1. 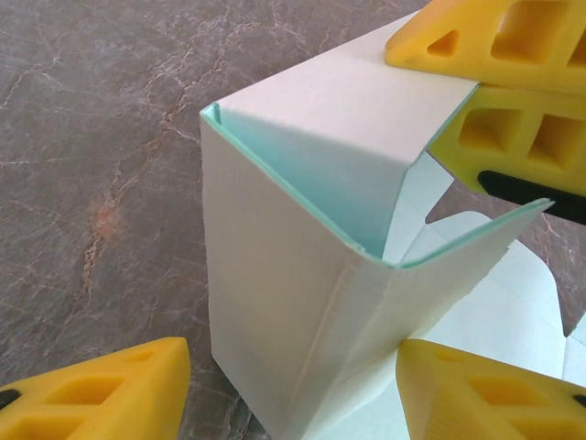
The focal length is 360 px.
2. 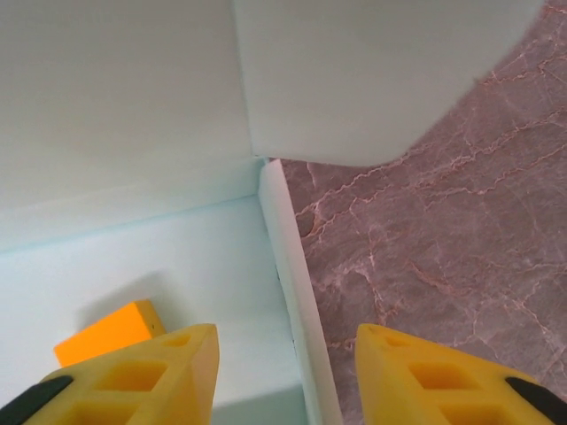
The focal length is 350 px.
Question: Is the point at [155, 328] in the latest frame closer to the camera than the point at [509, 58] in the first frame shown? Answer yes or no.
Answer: No

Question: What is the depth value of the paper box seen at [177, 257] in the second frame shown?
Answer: 0.145 m

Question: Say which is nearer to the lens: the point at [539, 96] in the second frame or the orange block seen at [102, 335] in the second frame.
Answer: The orange block seen at [102, 335] in the second frame

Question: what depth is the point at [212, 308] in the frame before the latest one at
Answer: 0.103 m

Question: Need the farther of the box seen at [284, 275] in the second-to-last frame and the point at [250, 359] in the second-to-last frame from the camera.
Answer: The point at [250, 359] in the second-to-last frame

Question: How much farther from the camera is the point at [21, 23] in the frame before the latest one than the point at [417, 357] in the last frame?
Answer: 0.109 m

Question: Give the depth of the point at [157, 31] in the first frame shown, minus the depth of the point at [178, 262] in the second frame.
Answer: 0.073 m

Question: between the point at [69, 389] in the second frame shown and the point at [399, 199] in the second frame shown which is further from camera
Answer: The point at [399, 199] in the second frame shown

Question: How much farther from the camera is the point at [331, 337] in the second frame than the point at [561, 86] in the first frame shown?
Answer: 0.074 m

